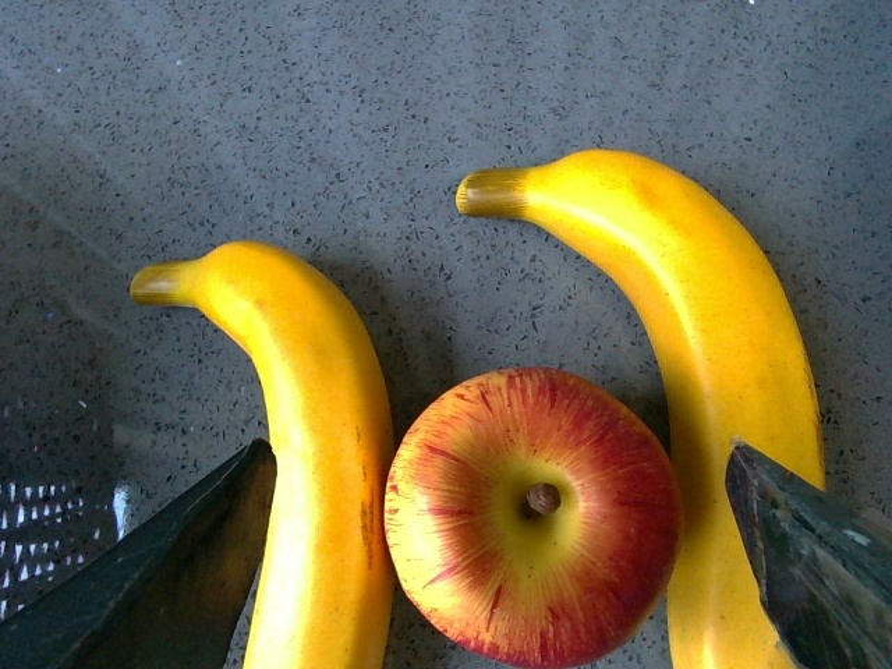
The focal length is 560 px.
Input: If the banana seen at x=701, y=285 must leave the photo by the nearest side, which way does it travel, right or left?
A) left
B) right
Output: B
Input: If the banana were stacked directly on top of the red apple, which way would the banana have to shift sideways in the image: right or left?
A) right
B) left
Output: B
Input: If your eyes travel up the frame, which of the red apple or the banana is the final one they meet?
A) the banana
B) the red apple
Output: A
